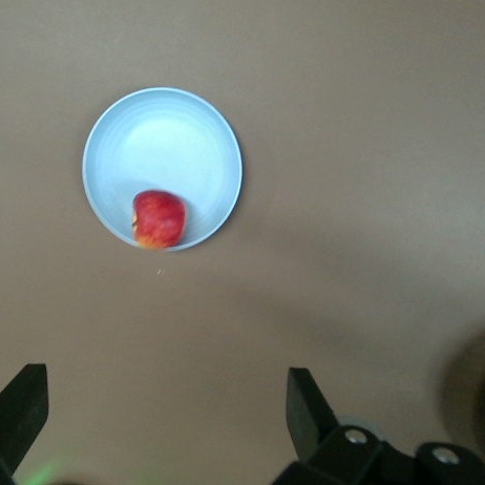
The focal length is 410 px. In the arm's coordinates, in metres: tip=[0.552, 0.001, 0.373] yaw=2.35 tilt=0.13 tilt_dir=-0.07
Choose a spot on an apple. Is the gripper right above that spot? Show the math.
Apple: pixel (159, 222)
Going straight down, the gripper lands at: (214, 234)
Error right in the picture: about -0.059 m
Error up in the picture: about 0.026 m
Picture right, in the arm's axes = (cos(yaw), sin(yaw)) = (cos(2.35), sin(2.35)) = (-0.703, 0.711)
Picture up, in the arm's axes = (-sin(yaw), cos(yaw)) = (-0.711, -0.703)
Move = error right * picture right + error up * picture up = -0.059 * (-0.703, 0.711) + 0.026 * (-0.711, -0.703) = (0.023, -0.060) m
Goal = tip + move = (0.552, 0.001) + (0.023, -0.060) = (0.575, -0.059) m
Length of the move = sqrt(0.023^2 + (-0.060)^2) = 0.064 m
Lined up (within 0.02 m)? 0.064 >= 0.02, so no
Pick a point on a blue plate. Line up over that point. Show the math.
Blue plate: pixel (161, 139)
Going straight down, the gripper lands at: (214, 234)
Error right in the picture: about -0.066 m
Error up in the picture: about 0.123 m
Picture right, in the arm's axes = (cos(yaw), sin(yaw)) = (cos(2.35), sin(2.35)) = (-0.703, 0.711)
Picture up, in the arm's axes = (-sin(yaw), cos(yaw)) = (-0.711, -0.703)
Move = error right * picture right + error up * picture up = -0.066 * (-0.703, 0.711) + 0.123 * (-0.711, -0.703) = (-0.041, -0.133) m
Goal = tip + move = (0.552, 0.001) + (-0.041, -0.133) = (0.511, -0.132) m
Length of the move = sqrt((-0.041)^2 + (-0.133)^2) = 0.139 m
Already lined up (within 0.02 m)? 0.139 >= 0.02, so no
